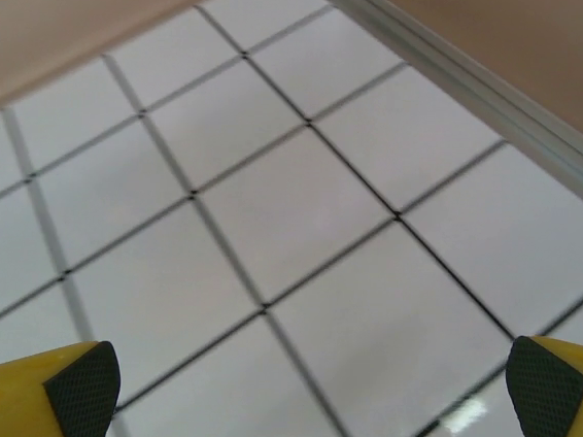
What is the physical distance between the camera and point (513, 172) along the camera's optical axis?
0.844ft

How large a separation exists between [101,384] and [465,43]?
337mm

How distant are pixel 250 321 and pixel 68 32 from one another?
0.331 metres

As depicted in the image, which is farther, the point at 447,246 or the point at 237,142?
the point at 237,142

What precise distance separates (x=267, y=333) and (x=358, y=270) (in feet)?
0.214

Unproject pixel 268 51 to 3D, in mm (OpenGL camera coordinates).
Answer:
(-20, 145, -351)

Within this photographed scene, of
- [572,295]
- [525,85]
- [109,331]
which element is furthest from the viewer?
[525,85]

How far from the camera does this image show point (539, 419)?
0.081m

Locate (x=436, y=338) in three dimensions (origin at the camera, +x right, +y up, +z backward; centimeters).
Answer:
(7.9, -6.5, -21.9)

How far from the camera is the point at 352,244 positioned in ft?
0.829

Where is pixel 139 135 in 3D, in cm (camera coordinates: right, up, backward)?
(-12.2, 6.7, -32.7)

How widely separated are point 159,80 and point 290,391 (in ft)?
0.909

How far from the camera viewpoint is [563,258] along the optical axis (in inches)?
8.93

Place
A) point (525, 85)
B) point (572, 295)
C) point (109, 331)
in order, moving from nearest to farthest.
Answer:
point (572, 295) → point (109, 331) → point (525, 85)

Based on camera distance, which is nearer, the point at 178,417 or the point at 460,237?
the point at 178,417

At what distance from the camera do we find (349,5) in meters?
0.363

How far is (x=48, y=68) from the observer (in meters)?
0.386

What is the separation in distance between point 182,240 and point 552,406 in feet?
0.767

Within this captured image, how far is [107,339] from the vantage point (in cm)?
25.0

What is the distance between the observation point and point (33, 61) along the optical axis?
381mm

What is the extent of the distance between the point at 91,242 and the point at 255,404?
16.0 centimetres

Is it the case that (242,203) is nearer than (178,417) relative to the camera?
No

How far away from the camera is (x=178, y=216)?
28.4cm
